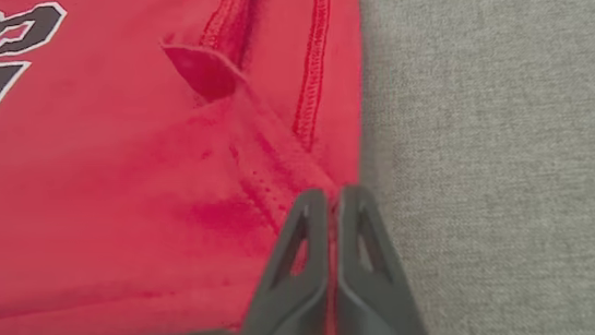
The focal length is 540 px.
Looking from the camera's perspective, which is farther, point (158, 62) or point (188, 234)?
point (158, 62)

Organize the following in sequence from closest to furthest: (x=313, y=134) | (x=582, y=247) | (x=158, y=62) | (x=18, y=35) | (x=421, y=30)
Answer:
(x=582, y=247) → (x=313, y=134) → (x=421, y=30) → (x=158, y=62) → (x=18, y=35)

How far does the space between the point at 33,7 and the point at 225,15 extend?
128mm

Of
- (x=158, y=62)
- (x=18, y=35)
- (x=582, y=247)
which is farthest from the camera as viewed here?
(x=18, y=35)

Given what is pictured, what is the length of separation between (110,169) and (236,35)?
0.064 metres

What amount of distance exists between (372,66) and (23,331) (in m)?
0.138

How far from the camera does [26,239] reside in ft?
0.597

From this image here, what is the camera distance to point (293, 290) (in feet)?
0.256

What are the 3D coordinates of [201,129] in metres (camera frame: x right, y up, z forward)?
(-0.032, 0.013, 0.178)

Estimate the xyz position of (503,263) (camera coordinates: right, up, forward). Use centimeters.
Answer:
(5.4, -2.5, 14.0)

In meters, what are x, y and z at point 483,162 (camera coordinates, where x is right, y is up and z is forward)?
(0.054, 0.002, 0.154)

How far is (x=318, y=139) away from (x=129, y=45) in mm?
111

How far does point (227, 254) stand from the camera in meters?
0.152

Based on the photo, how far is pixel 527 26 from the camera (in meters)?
0.173

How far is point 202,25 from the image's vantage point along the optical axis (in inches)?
7.99

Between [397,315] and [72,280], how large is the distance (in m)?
0.124

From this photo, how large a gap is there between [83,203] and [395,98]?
10.9 cm

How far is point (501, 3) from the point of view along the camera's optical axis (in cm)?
18.1

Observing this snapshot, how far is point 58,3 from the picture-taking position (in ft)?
0.865

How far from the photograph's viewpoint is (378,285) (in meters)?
0.079

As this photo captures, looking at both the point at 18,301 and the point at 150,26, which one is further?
the point at 150,26

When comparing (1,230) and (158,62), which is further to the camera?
(158,62)

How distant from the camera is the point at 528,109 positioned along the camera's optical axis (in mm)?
158
